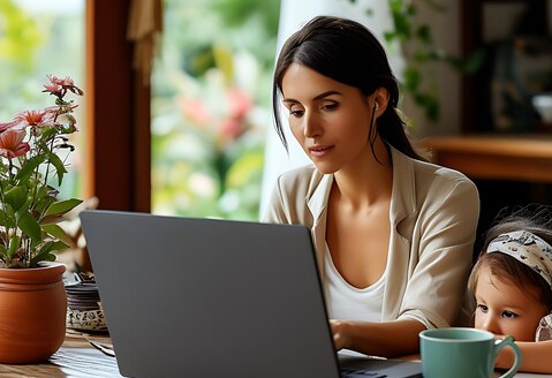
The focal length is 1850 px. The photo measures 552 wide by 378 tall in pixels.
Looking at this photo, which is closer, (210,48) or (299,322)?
(299,322)

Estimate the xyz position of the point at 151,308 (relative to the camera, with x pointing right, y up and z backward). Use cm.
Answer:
(-17, -16, -251)

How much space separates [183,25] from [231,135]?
0.53 metres

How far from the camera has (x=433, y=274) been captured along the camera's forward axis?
2.97 meters

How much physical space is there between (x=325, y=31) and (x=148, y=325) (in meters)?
0.68

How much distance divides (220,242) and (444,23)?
140 inches

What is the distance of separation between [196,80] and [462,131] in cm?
91

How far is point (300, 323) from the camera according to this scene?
2.34m

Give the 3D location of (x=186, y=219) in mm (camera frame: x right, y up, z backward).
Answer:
(-116, -39, -2388)

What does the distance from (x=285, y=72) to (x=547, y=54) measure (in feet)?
9.86

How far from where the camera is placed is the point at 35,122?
8.95ft

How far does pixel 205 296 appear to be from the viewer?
2.43m

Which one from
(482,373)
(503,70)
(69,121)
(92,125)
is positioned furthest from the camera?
(503,70)

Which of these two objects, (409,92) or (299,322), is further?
(409,92)

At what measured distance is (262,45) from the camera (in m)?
6.49

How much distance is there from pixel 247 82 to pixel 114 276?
154 inches

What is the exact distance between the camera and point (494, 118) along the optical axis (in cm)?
596

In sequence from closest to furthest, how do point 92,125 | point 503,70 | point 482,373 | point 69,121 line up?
1. point 482,373
2. point 69,121
3. point 92,125
4. point 503,70

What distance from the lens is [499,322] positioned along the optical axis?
279 cm

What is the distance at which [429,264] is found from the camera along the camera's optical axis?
2.99 m

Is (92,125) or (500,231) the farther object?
(92,125)

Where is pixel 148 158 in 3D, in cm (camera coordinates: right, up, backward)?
(-36, 9, -524)

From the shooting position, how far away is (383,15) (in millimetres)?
5463
